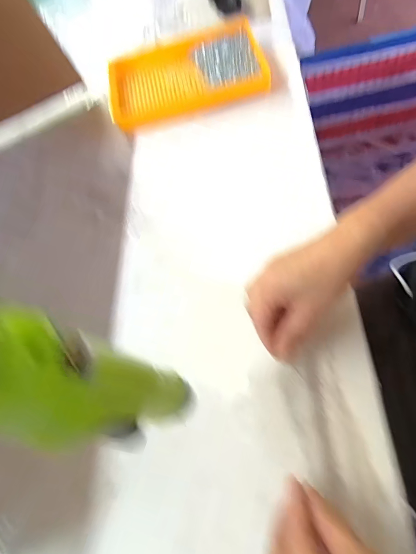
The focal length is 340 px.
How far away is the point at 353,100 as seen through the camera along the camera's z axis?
1.055 meters

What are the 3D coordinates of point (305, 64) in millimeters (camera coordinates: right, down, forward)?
(295, -652, 918)

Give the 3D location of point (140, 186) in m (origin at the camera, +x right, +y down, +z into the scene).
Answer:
(-0.094, -0.129, 0.470)

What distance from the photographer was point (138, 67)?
20.56 inches

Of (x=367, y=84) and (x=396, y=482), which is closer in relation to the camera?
(x=396, y=482)

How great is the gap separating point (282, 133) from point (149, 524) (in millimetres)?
476

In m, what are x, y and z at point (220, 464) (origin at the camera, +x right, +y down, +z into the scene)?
(0.014, 0.172, 0.353)

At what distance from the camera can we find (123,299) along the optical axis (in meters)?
0.438

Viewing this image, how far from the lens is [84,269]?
445 millimetres

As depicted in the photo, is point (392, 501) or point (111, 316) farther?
point (111, 316)

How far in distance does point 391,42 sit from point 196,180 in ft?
2.902

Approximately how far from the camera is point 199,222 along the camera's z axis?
46.3 centimetres

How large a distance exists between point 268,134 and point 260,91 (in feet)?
0.235

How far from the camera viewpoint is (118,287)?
1.451 ft

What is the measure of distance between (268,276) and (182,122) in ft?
1.002

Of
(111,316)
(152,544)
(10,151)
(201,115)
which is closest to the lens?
(152,544)

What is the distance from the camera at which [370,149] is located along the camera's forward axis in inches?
46.39

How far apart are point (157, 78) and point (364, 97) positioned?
2.830 ft

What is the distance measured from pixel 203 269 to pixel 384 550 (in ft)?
1.031

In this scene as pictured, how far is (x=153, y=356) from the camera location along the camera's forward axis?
1.354ft

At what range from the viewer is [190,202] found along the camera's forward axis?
0.467 metres

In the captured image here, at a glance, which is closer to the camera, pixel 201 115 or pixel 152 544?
pixel 152 544

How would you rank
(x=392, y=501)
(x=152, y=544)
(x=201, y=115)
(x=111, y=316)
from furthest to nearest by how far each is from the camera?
(x=201, y=115) > (x=111, y=316) > (x=152, y=544) > (x=392, y=501)
